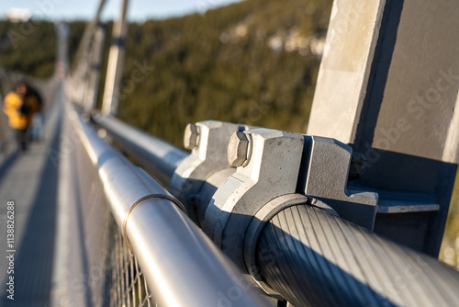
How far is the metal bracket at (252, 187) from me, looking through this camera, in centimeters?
Maybe 62.4 cm.

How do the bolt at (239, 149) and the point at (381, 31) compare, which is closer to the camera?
It looks like the bolt at (239, 149) is nearer.

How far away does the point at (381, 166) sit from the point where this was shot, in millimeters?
The point at (381, 166) sits about 874 mm away.

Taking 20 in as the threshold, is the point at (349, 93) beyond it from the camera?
yes

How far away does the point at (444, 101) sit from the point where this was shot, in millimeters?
Maybe 885 mm.

